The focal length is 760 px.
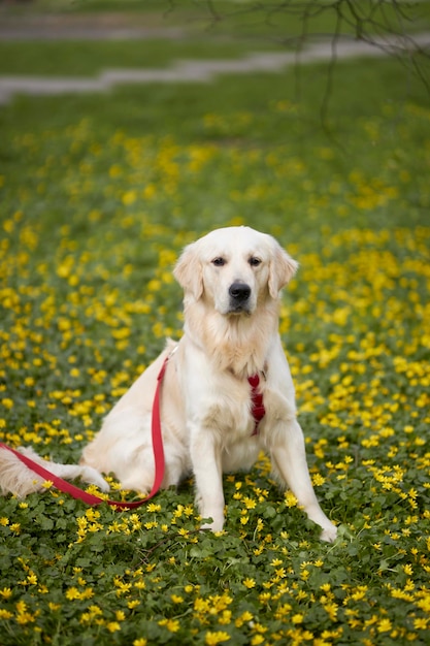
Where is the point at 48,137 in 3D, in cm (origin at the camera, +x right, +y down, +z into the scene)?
(-273, -305, 1245)

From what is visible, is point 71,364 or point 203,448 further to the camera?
point 71,364

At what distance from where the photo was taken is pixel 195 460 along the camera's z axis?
12.4 ft

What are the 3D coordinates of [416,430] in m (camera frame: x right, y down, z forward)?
(1.24, 0.67, 4.67)

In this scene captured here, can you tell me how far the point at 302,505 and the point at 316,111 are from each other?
35.0ft

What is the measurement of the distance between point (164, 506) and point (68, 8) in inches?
172

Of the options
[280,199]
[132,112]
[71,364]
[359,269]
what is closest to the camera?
[71,364]

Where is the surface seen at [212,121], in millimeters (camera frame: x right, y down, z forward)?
(-37, -3608, 13523)

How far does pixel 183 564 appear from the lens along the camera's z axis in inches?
128

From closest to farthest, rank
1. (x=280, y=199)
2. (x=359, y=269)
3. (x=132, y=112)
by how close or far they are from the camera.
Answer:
(x=359, y=269) < (x=280, y=199) < (x=132, y=112)

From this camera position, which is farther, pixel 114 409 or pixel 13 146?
pixel 13 146

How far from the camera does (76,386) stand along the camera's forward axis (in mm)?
5477

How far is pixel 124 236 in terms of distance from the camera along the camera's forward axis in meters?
8.85

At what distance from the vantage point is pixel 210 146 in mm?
12289

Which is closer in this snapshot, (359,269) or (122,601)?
(122,601)

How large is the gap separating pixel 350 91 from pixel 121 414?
12.8 meters

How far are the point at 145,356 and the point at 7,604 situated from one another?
10.7 ft

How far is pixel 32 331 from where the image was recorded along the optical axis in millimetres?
6297

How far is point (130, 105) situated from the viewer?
14766 millimetres

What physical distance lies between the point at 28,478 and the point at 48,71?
53.2 ft

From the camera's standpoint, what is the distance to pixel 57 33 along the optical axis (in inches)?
957

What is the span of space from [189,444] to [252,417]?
1.31 feet

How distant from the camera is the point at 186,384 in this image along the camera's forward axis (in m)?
3.87
